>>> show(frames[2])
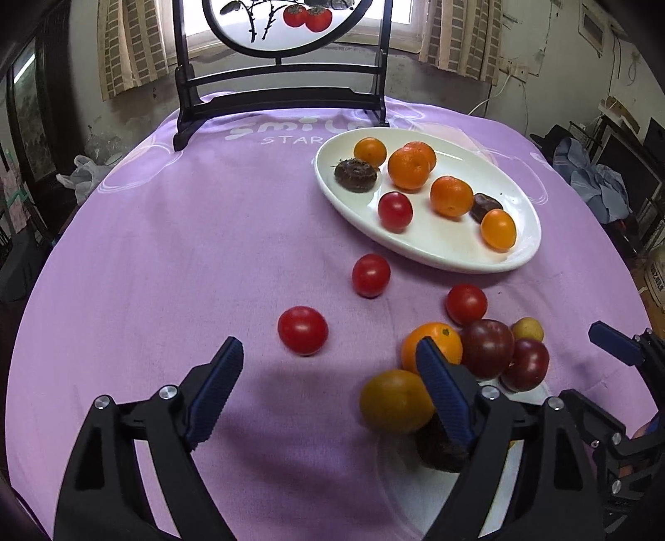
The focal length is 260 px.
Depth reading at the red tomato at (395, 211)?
Estimated at 0.198 metres.
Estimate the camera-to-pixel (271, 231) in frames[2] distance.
0.219 metres.
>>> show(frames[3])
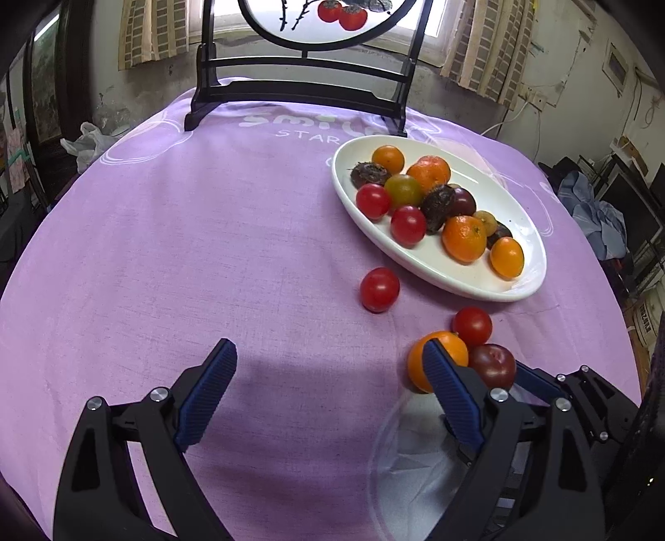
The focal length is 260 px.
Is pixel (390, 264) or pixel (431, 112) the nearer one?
Pixel (390, 264), I think.
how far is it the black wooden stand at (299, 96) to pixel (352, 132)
Around 0.121 metres.
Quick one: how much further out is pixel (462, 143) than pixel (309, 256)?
Depth difference is 0.199 metres.
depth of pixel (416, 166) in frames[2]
I'd say 0.232 metres.
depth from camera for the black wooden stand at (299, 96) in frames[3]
Estimated at 0.353 metres.
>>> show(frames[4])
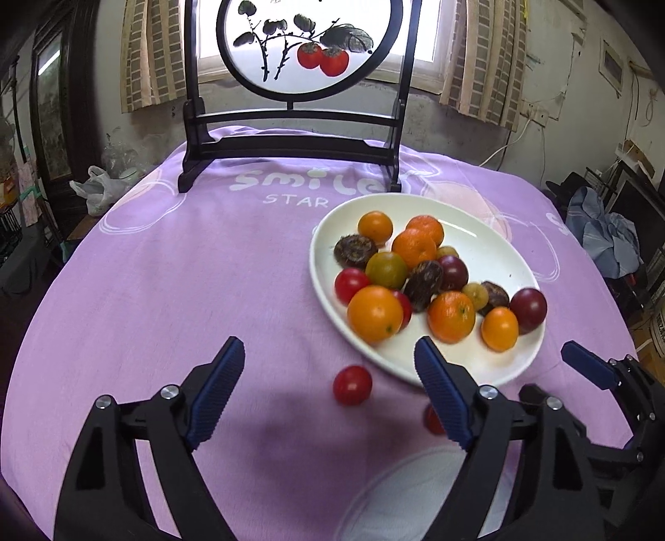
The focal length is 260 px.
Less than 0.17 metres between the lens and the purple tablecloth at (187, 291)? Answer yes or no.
No
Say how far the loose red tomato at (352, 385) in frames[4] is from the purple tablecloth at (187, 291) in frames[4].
Looks like 0.174 metres.
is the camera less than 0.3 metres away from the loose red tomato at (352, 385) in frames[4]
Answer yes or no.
Yes
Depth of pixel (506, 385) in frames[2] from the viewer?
About 0.140 metres from the camera.
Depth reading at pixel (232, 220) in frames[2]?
I'd say 0.225 metres.
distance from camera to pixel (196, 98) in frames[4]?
Roughly 0.311 metres.
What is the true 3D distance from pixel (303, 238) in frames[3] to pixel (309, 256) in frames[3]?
My estimate is 0.020 metres.
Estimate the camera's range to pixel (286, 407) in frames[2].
I'd say 0.136 metres.
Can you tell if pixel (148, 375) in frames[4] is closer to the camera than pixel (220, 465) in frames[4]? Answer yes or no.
No
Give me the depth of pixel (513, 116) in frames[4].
I'd say 0.619 metres.
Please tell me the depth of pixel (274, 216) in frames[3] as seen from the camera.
I'd estimate 0.217 metres.
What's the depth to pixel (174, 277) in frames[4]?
Roughly 0.229 metres from the viewpoint.
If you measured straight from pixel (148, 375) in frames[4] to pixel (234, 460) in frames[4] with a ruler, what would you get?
About 0.099 metres, straight-line.
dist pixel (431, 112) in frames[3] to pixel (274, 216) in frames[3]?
They're about 1.032 metres apart.
